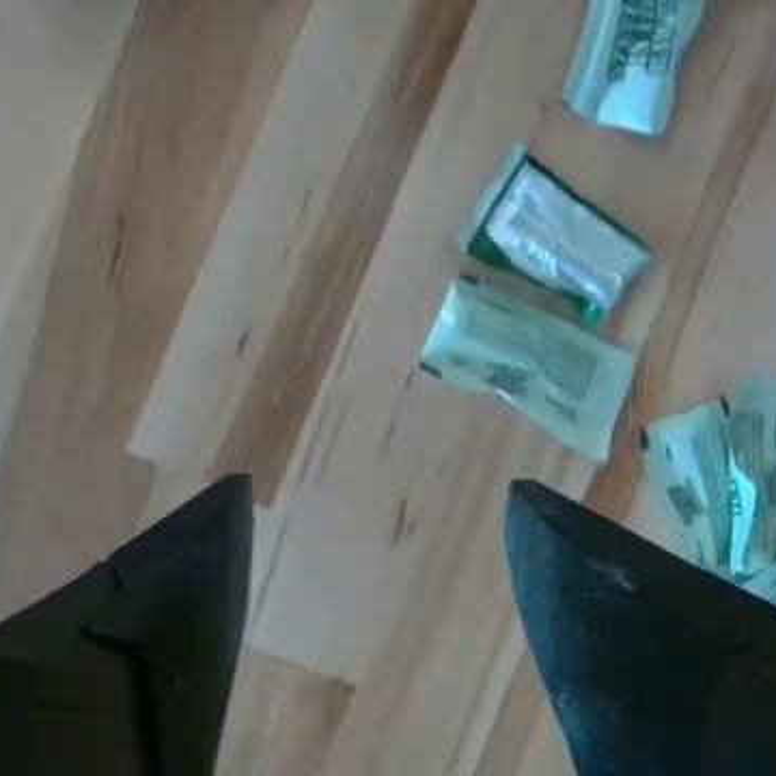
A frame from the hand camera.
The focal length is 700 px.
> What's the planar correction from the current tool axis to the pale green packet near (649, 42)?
89 mm to the right; 85 mm up
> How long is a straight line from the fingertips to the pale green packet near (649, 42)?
around 188 mm
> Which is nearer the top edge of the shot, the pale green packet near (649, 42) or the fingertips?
the pale green packet near (649, 42)
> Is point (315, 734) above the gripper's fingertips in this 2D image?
no
